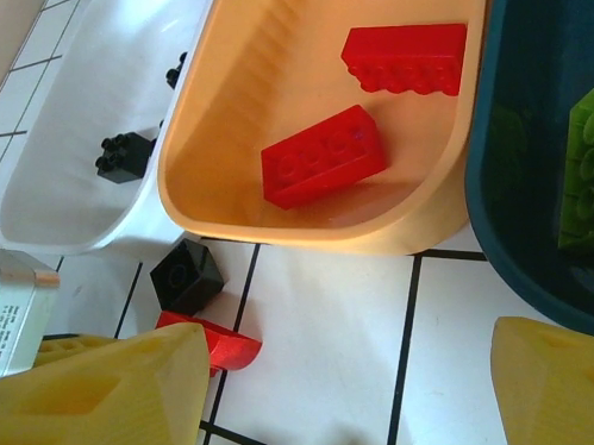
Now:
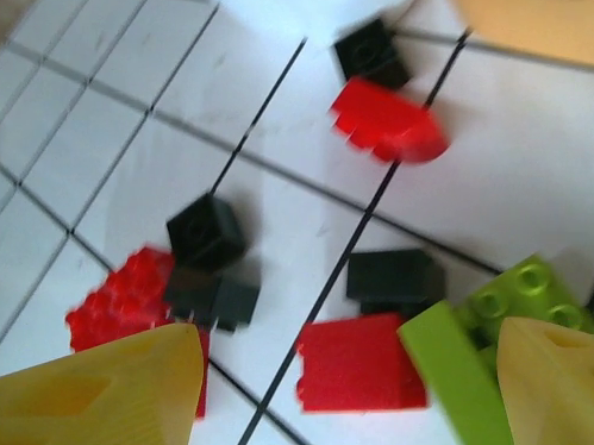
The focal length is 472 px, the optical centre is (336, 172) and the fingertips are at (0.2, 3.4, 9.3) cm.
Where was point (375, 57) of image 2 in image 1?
[187, 277]
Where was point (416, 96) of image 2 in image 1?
[232, 300]
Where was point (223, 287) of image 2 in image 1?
out of view
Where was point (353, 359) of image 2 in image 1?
out of view
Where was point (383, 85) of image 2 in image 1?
[196, 302]
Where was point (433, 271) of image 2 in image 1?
out of view
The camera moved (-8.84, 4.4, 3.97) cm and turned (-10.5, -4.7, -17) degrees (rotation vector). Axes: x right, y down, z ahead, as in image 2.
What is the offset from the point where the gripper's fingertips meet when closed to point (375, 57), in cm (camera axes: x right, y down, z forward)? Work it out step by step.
Match in image 1: (187, 277)
Lens distortion: small
Corrected for the turn = (187, 277) rotated by (10.5, 4.7, 17) degrees = (219, 148)
Parallax in x = 219 - 375 = -156 px
Pixels from centre = 219 - 336 = -117 px
Depth = (focal length · move right - pixels from centre · move ahead) / parallax = (472 · (-8.84) - (-117) · 3.97) / (-156) = (-4172.48 - (-464.49)) / (-156) = -3707.99 / (-156) = 23.8 cm
Right of the camera = (x - centre x) · depth / focal length = (375 - 336) · 23.8 / 472 = 2.0 cm
Down from the camera = (y - centre y) · depth / focal length = (57 - 172) · 23.8 / 472 = -5.8 cm
Offset = (right, down, depth) - fingertips = (2.0, -5.8, 23.8) - (0.2, 3.4, 9.3) = (1.8, -9.2, 14.5) cm
If I closed now, would that point be between the fingertips? no
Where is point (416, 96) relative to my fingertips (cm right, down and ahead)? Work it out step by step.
Match in image 1: (232, 300)
Lens distortion: small
Corrected for the turn = (232, 300) rotated by (10.5, 4.7, 17) degrees = (255, 182)
Parallax in x = 255 - 416 = -161 px
Pixels from centre = 255 - 336 = -81 px
Depth = (focal length · move right - pixels from centre · move ahead) / parallax = (472 · (-8.84) - (-81) · 3.97) / (-161) = (-4172.48 - (-321.57)) / (-161) = -3850.91 / (-161) = 23.9 cm
Right of the camera = (x - centre x) · depth / focal length = (416 - 336) · 23.9 / 472 = 4.1 cm
Down from the camera = (y - centre y) · depth / focal length = (96 - 172) · 23.9 / 472 = -3.8 cm
Offset = (right, down, depth) - fingertips = (4.1, -3.8, 23.9) - (0.2, 3.4, 9.3) = (3.9, -7.2, 14.6) cm
If I closed now, would that point be between the fingertips? no
